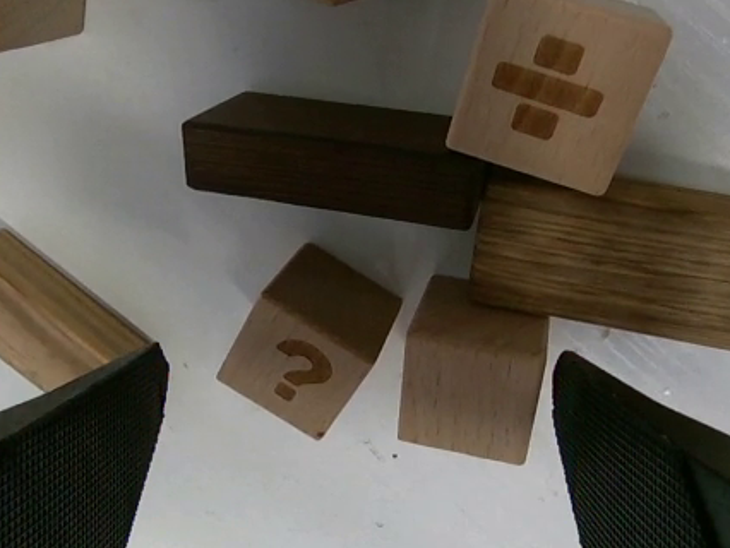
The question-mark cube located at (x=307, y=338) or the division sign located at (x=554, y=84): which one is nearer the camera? The division sign.
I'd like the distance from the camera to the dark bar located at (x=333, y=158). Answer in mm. Around 129 mm.
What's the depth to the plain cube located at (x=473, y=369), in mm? Around 140 mm.
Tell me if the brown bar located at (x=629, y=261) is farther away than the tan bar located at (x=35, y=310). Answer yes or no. No.
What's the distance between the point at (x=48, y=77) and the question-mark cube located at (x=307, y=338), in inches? Around 3.7 in.
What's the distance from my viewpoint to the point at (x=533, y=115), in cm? Around 11.5 cm.
